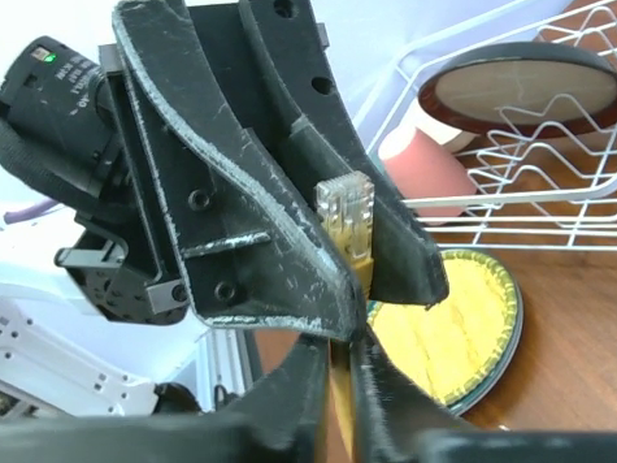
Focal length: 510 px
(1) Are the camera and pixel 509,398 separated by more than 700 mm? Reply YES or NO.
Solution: NO
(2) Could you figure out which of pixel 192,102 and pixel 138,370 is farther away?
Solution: Pixel 138,370
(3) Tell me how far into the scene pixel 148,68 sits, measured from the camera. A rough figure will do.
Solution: 147 mm
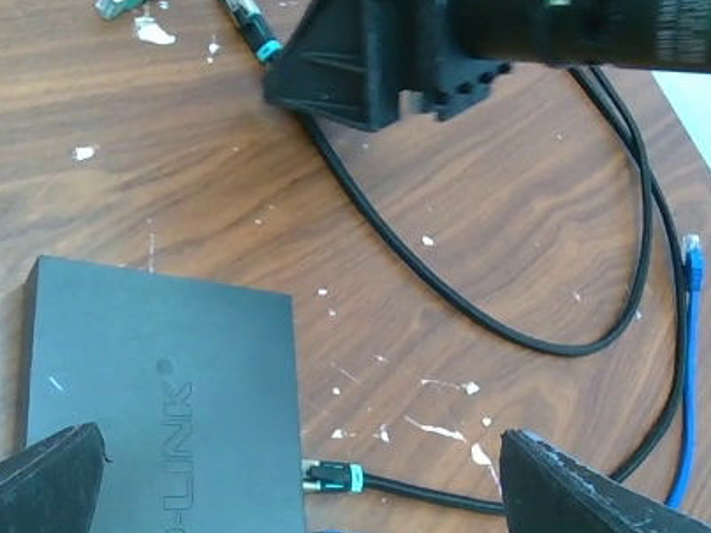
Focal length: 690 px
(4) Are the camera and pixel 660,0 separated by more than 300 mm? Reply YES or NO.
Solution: NO
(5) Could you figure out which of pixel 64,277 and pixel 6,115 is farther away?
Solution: Pixel 6,115
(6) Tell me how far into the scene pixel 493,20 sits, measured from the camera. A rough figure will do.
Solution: 259 mm
